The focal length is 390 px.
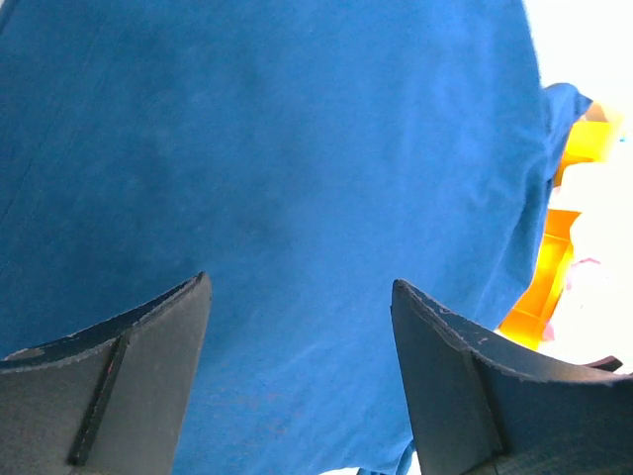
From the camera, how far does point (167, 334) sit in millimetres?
107

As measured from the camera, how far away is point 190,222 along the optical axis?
0.543ft

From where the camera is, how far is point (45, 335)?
0.14 metres

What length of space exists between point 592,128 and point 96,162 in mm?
660

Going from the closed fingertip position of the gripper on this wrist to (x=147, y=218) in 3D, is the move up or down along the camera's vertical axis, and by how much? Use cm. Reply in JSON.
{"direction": "up", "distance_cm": 2.6}

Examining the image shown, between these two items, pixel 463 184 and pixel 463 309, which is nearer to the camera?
pixel 463 184

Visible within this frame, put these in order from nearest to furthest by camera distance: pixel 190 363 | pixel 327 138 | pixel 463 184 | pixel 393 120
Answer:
pixel 190 363 < pixel 327 138 < pixel 393 120 < pixel 463 184

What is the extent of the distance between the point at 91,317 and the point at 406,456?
0.36 meters

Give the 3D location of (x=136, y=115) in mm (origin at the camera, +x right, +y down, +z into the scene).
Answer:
(-63, -44, 137)

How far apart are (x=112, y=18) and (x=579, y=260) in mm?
648

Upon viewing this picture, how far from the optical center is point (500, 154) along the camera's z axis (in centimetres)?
38.6

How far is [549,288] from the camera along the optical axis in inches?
22.74

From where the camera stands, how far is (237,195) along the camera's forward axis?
0.587 feet

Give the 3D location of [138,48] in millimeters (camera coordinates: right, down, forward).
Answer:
(-60, -65, 131)

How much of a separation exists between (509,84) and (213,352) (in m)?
0.35

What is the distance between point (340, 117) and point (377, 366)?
0.21 m

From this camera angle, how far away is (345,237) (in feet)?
0.81

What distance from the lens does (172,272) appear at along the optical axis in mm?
166

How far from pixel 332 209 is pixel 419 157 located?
9.5cm

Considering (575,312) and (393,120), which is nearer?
(393,120)

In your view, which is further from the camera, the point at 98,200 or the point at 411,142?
the point at 411,142

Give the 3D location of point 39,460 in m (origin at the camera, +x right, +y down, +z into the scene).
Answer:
(-0.045, 0.036, 0.063)

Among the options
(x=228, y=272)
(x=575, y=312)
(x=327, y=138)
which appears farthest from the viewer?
(x=575, y=312)

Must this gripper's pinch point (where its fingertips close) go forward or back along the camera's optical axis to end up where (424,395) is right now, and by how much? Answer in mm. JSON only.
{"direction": "back", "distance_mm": 46}

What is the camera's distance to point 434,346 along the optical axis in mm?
95

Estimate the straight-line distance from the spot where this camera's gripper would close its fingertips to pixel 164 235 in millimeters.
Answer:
60

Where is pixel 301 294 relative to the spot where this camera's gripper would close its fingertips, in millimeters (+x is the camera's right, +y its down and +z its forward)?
(-2, 15, 83)
